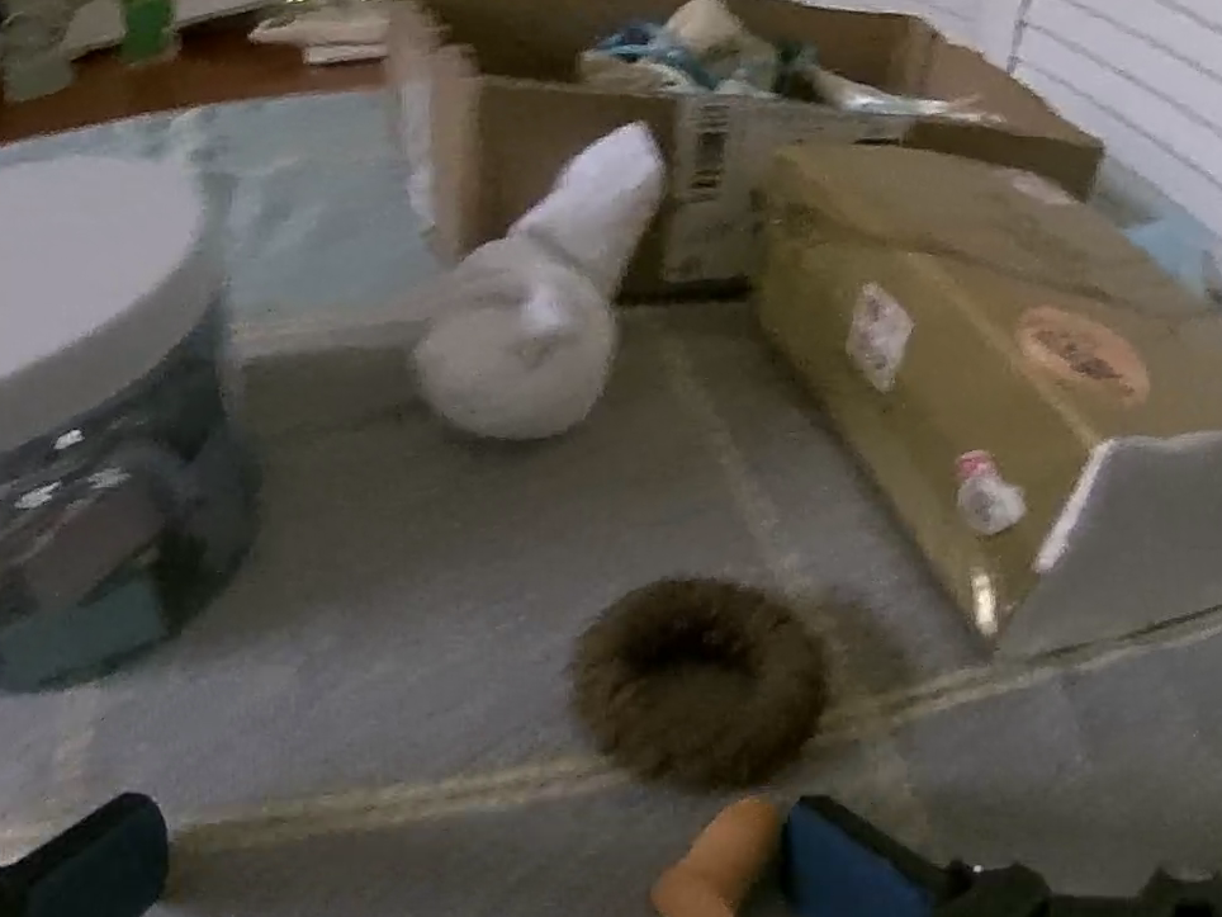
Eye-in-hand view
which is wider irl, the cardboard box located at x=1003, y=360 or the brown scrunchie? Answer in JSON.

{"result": "cardboard box"}

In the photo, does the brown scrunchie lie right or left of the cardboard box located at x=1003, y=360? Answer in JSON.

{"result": "left"}

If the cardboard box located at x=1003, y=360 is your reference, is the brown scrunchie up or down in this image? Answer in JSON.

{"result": "down"}

